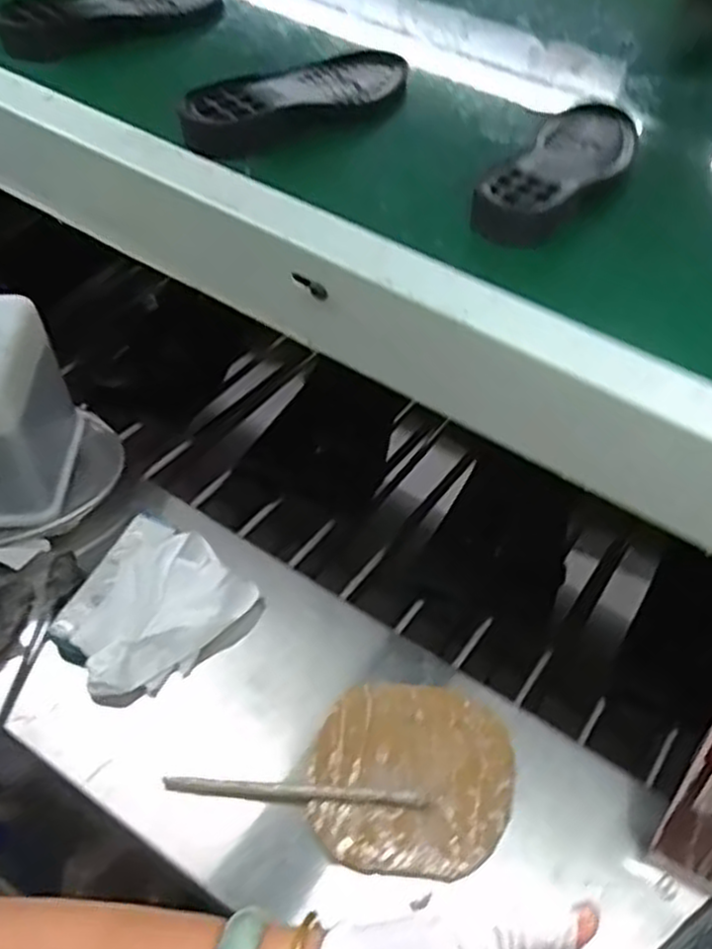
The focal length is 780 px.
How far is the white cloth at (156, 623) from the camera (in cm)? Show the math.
Edges: (215, 552), (88, 691)
Real size ≈ 16.1 cm
Size in pixels = √((215 - 88)² + (691 - 552)²) = 188 px
Depth = focal length · real size / size in pixels = 780 · 16.1 / 188 = 66.8 cm
